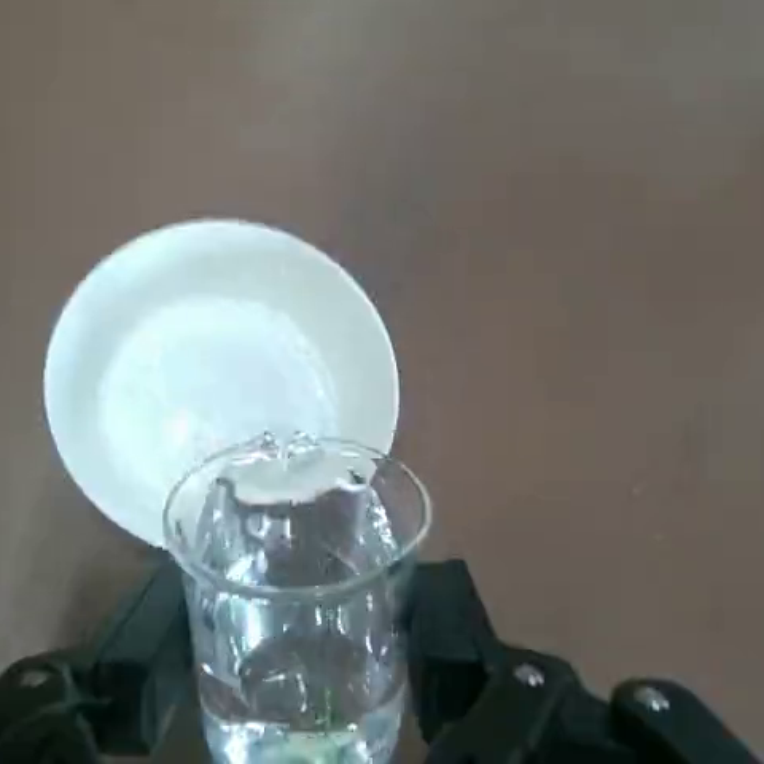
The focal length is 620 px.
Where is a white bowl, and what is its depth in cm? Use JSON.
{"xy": [218, 333], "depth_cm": 24.3}
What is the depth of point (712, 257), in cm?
35.1
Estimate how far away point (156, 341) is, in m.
0.23
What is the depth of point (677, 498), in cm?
30.1
